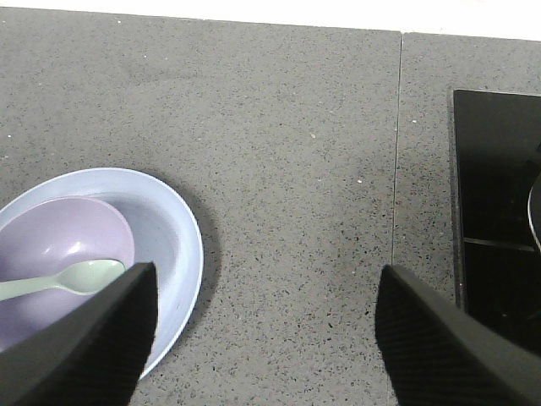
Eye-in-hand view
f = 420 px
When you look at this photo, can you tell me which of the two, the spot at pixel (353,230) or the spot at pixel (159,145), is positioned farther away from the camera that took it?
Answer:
spot at pixel (159,145)
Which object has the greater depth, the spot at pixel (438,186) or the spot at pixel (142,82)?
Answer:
spot at pixel (142,82)
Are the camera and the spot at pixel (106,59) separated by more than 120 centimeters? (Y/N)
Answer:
N
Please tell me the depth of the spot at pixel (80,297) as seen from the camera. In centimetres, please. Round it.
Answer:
37
